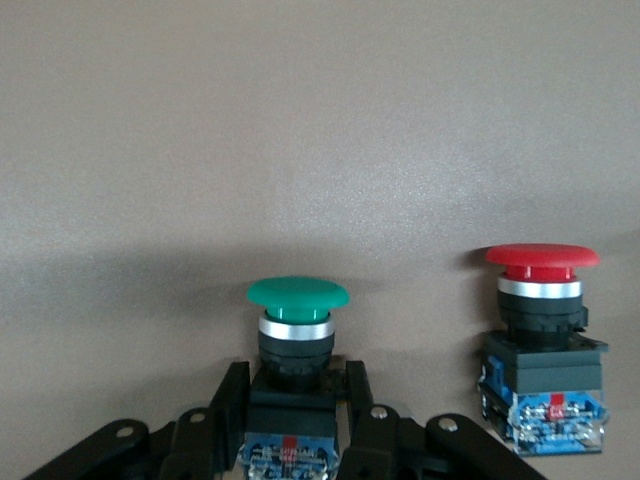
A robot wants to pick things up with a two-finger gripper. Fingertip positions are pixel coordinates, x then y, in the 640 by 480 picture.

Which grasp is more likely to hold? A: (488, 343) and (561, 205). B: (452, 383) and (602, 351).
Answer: B

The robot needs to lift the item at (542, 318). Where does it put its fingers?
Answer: [[459, 341], [596, 335]]

